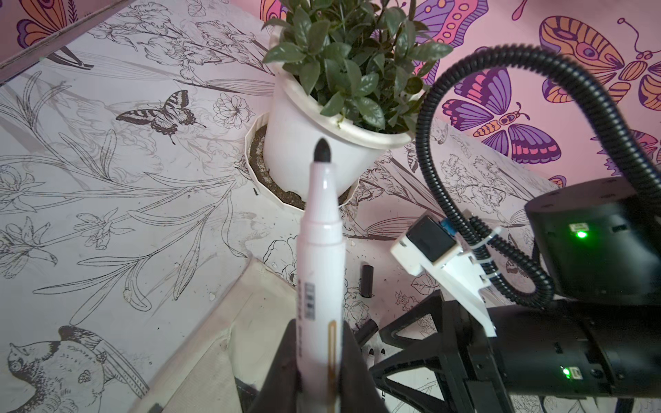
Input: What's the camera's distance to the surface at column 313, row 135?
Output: Approximately 216 millimetres
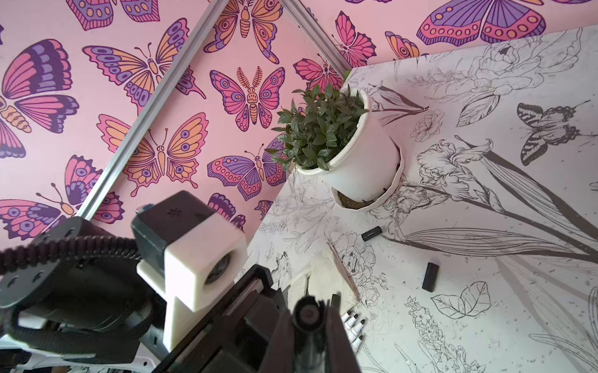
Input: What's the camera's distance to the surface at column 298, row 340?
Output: Approximately 83 millimetres
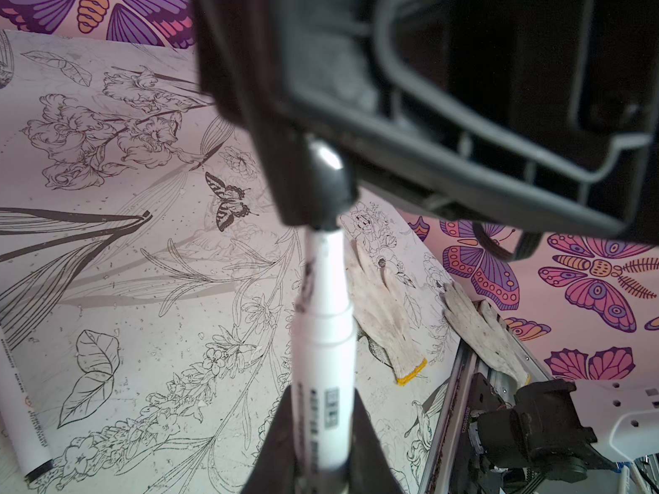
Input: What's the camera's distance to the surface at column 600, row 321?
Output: Approximately 569 millimetres
